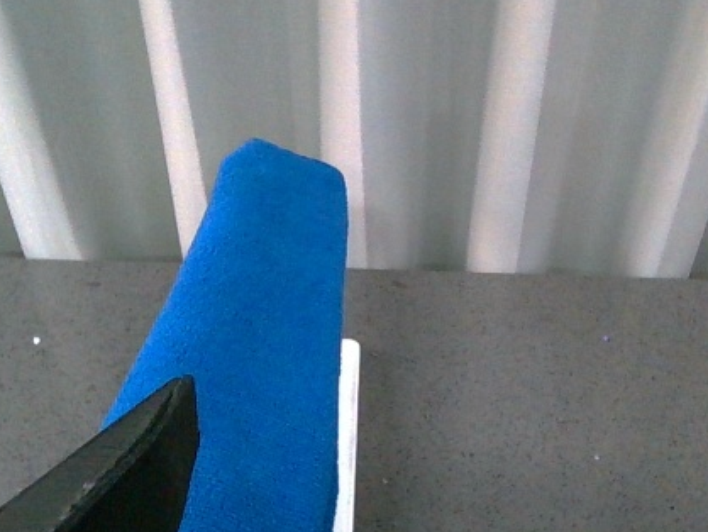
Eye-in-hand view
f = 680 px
- Pixel 588,11 or pixel 82,529: which one is nearer the camera?
- pixel 82,529
- At what distance from the camera does pixel 429,351 appear (cm)?
- 56.6 centimetres
- How much distance separates the camera from pixel 5,138 (cm)?
- 61.3 centimetres
- Please determine whether pixel 683,409 is closer to the camera than pixel 171,246.
- yes
